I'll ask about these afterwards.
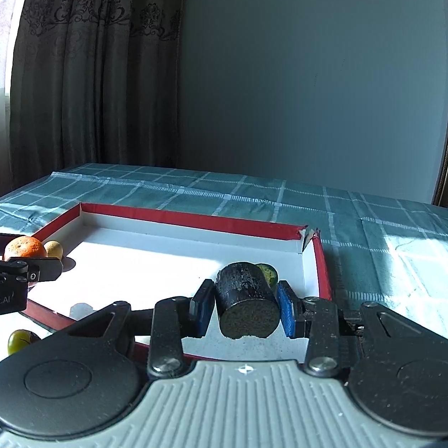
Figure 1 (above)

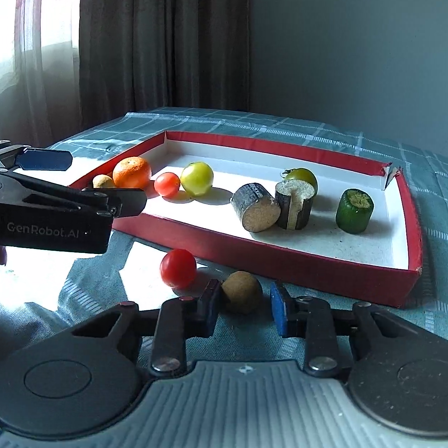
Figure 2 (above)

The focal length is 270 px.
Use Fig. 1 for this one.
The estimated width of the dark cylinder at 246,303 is 3 cm.
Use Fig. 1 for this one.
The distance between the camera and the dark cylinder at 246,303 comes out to 12 cm.
